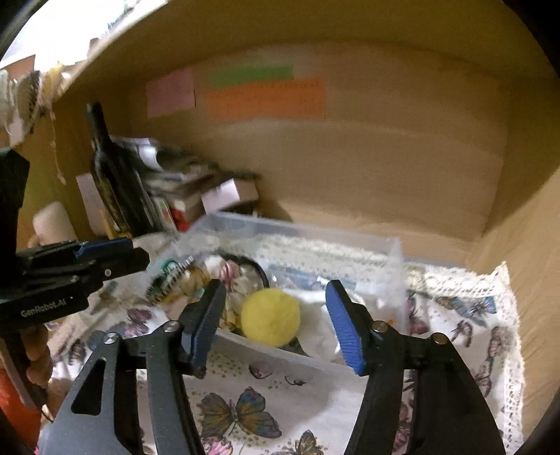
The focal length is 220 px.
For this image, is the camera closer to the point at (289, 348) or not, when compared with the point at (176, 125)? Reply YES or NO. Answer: YES
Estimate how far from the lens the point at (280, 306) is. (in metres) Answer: 0.151 metres
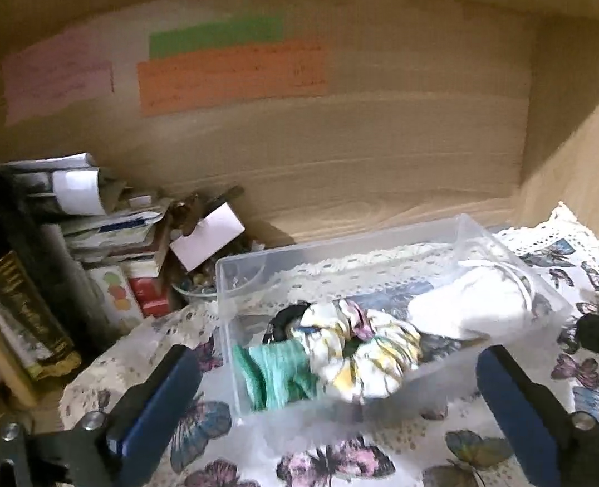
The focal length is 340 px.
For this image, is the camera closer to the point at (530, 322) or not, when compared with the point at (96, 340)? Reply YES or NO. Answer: YES
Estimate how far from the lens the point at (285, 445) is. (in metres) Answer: 0.202 metres
